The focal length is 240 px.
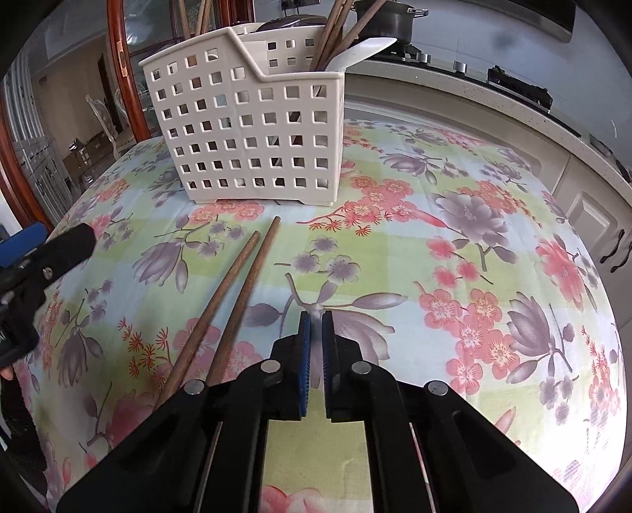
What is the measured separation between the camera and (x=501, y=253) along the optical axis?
162 mm

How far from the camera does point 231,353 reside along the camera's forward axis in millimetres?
123

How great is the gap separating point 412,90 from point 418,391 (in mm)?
601

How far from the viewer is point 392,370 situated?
11.5 cm

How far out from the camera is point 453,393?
60 millimetres

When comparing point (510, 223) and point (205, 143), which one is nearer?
point (205, 143)

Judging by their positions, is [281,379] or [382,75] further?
[382,75]

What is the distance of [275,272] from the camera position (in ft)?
0.519

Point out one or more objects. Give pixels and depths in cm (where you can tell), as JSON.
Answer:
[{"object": "tabletop", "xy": [454, 220], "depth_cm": 18.7}, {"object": "white spoon", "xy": [357, 51]}]

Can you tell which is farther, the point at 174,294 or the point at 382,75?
the point at 382,75

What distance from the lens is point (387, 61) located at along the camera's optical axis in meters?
0.488

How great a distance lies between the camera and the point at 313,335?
12.9 cm

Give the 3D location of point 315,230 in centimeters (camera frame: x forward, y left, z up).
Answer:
(18.2, 0.2, 2.3)

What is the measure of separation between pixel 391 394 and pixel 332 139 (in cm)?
15.0

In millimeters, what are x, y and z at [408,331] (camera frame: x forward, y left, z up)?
(128, -52, -40)

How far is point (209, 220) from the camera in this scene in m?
0.196

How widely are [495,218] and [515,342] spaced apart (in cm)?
13.0

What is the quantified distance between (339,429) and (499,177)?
336 millimetres
